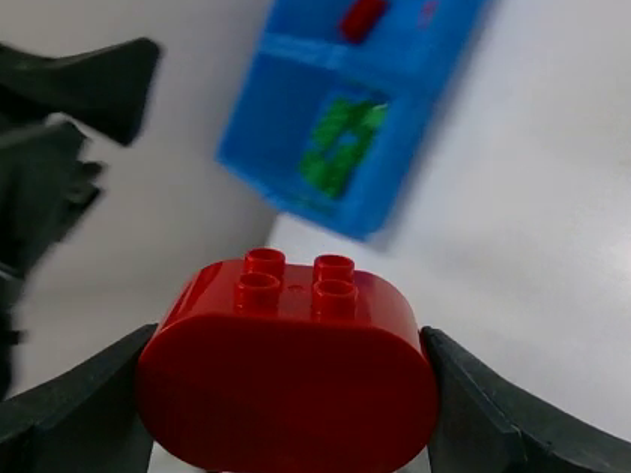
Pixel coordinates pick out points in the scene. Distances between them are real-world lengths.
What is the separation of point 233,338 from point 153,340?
0.02 m

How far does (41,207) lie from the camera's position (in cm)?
26.6

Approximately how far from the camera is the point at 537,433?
0.08m

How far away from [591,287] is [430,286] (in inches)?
6.02

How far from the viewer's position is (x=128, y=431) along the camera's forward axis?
115 millimetres

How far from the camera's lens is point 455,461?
0.346ft

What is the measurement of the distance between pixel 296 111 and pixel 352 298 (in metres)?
0.65

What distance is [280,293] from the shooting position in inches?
4.88

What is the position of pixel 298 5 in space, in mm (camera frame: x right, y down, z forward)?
(-20, -270, 700)

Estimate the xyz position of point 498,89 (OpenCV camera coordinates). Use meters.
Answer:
(0.161, -0.129, 0.524)

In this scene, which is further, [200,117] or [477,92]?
[200,117]

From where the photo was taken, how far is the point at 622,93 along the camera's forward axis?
0.42 m

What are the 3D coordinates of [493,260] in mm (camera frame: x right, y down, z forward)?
(145, 20, 481)

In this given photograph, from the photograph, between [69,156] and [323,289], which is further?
[69,156]

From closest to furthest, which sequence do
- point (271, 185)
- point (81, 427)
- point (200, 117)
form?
1. point (81, 427)
2. point (271, 185)
3. point (200, 117)

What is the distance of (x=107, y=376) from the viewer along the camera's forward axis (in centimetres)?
10.6

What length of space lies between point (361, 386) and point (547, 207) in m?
0.38

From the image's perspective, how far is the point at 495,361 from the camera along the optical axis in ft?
1.49

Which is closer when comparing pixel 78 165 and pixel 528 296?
pixel 78 165

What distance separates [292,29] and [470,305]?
404 mm

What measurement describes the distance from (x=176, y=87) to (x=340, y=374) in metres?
0.67

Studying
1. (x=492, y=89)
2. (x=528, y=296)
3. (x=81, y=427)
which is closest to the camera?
(x=81, y=427)

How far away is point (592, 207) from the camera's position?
1.377 feet
